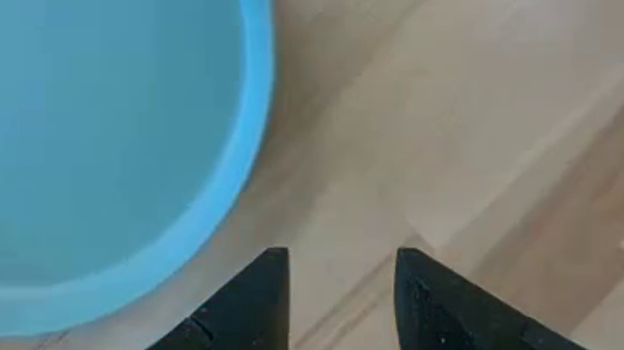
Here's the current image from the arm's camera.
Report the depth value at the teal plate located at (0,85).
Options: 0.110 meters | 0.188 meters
0.188 meters
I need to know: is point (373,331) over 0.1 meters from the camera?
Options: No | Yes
Yes
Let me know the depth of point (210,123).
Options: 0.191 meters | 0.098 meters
0.191 meters
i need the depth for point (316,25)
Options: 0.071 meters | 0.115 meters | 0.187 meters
0.187 meters
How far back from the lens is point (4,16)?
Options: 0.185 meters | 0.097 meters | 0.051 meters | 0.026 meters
0.185 meters
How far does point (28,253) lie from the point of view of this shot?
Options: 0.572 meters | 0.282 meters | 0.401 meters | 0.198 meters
0.198 meters
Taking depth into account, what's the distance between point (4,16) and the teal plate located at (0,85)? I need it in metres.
0.023 meters
